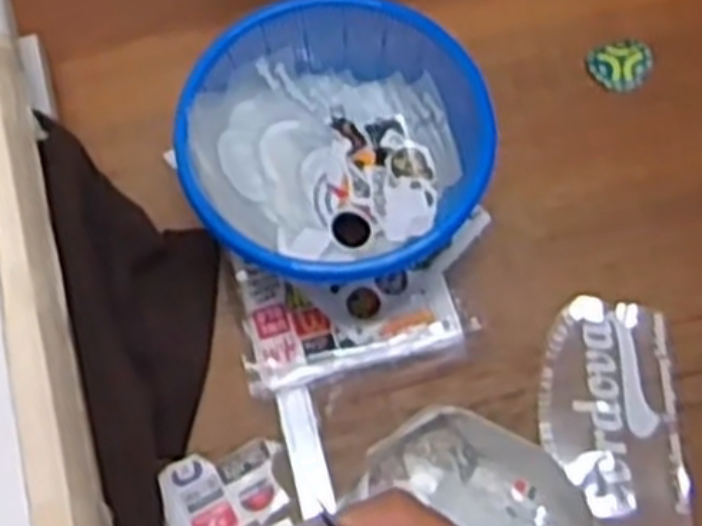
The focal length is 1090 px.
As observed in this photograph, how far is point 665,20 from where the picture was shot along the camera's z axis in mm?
998

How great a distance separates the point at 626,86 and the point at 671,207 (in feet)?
0.391

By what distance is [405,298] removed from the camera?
89.4cm

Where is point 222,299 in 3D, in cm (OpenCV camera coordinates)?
(-10.5, 2.9, 89.7)

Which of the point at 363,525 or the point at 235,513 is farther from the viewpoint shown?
the point at 235,513

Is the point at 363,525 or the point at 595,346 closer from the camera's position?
the point at 363,525

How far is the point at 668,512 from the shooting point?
83.3 centimetres

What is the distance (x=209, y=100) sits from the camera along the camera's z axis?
2.817ft

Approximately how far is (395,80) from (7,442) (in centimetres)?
42.6

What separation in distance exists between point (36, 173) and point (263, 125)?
0.627ft

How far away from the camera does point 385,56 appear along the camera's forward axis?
0.904 meters

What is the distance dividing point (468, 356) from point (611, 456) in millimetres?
132

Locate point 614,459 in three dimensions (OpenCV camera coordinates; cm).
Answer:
(20.2, 15.0, 84.3)

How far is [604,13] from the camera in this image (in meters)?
0.992

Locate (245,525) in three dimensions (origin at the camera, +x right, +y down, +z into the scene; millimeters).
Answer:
(-79, 196, 834)

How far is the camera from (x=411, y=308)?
89.0cm

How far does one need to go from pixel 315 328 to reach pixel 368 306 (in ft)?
0.153

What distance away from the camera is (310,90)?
90.3cm

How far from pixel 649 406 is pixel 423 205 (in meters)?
0.240

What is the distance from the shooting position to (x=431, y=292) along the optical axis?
2.936ft
